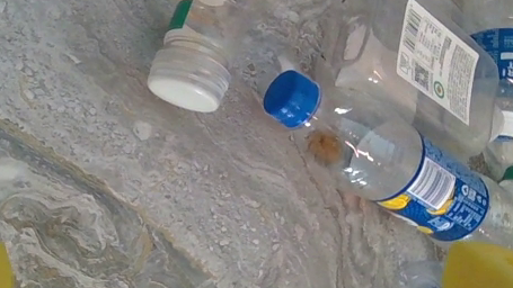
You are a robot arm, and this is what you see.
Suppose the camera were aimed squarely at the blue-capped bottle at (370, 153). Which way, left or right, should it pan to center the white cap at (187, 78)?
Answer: left
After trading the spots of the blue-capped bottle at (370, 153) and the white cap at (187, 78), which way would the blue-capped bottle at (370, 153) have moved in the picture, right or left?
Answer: left
